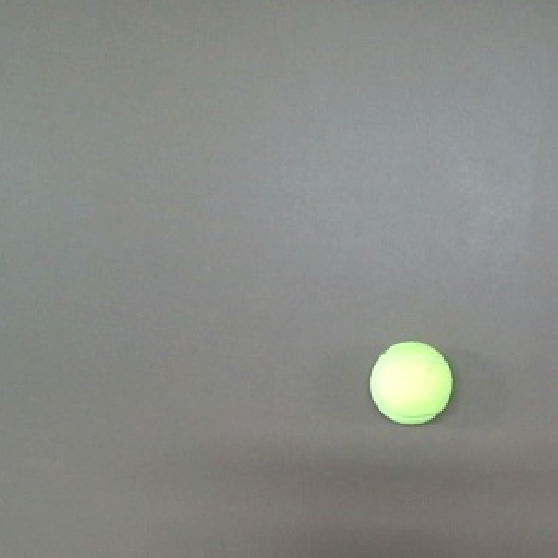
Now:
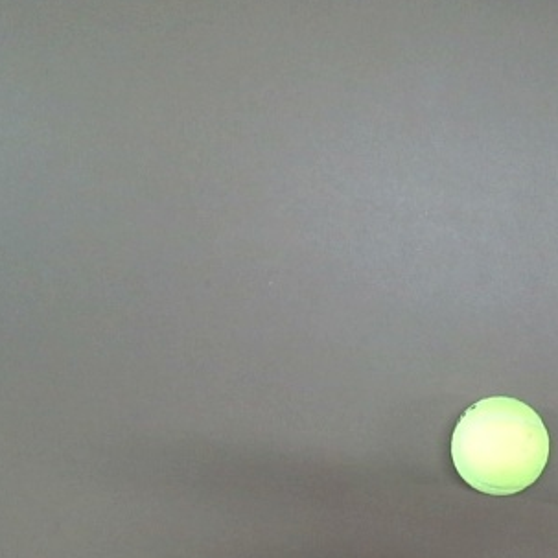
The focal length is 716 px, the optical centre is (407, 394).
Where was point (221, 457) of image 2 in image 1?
[185, 420]
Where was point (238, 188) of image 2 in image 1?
[170, 191]
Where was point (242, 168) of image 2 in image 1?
[171, 173]
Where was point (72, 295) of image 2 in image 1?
[44, 297]
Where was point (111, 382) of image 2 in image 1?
[85, 366]
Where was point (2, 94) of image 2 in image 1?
out of view
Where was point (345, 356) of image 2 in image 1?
[277, 322]
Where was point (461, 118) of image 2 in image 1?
[349, 109]
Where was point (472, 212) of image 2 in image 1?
[368, 188]
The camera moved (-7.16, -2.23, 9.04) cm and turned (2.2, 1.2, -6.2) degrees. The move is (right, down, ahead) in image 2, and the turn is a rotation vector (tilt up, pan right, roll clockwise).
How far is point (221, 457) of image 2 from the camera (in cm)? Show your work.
Same point in image 1: (185, 420)
Lens distortion: small
With the camera's turn undone = (185, 420) rotated by (-2.2, -1.2, 6.2) degrees = (165, 423)
Parallax in x = 165 - 221 = -56 px
Pixels from centre = 165 - 407 = -242 px
Depth = (focal length * move right - pixels from centre * move ahead) / parallax = (716 * (-7.16) - (-242) * 9.04) / (-56) = (-5126.56 - (-2187.68)) / (-56) = -2938.88 / (-56) = 52.5 cm
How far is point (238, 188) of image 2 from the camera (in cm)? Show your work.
Same point in image 1: (170, 191)
Lens distortion: small
With the camera's turn undone = (170, 191) rotated by (-2.2, -1.2, 6.2) degrees = (178, 194)
Parallax in x = 178 - 238 = -60 px
Pixels from centre = 178 - 407 = -229 px
Depth = (focal length * move right - pixels from centre * move ahead) / parallax = (716 * (-7.16) - (-229) * 9.04) / (-60) = (-5126.56 - (-2070.16)) / (-60) = -3056.4 / (-60) = 50.9 cm
